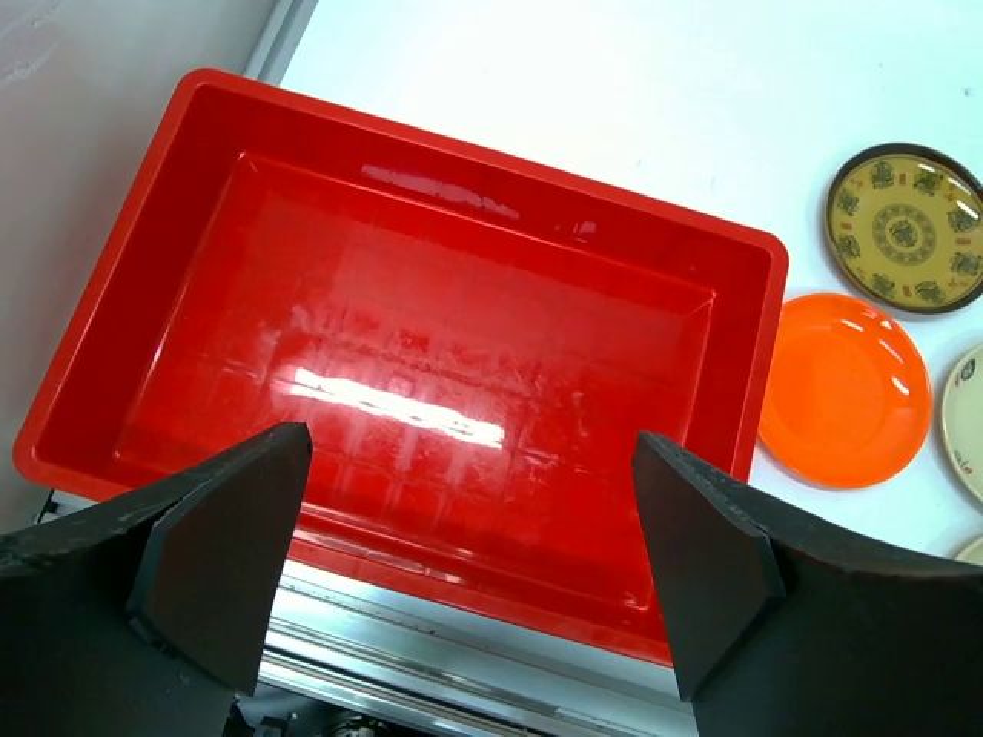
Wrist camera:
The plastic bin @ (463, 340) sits 306 millimeters from the gripper's fingertips.
